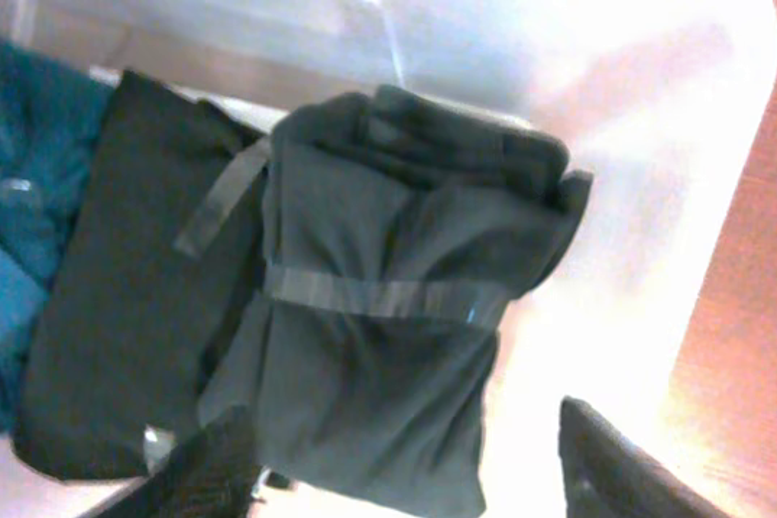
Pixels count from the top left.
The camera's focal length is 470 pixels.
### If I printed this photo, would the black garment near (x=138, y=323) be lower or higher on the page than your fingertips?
higher

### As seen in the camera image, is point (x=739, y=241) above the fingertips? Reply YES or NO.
YES

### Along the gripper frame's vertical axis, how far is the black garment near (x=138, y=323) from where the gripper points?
down 1.5 in

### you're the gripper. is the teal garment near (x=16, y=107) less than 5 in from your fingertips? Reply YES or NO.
NO

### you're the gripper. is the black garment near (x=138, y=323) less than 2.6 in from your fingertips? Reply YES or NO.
NO

